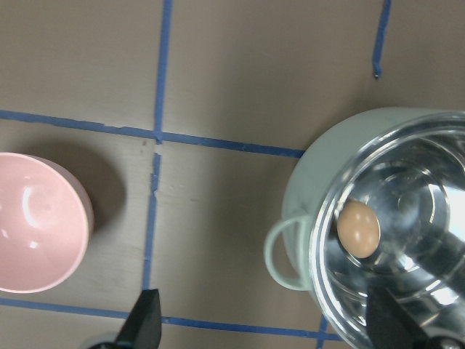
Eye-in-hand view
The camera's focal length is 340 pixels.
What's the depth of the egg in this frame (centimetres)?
35.2
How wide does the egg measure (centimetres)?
4.4
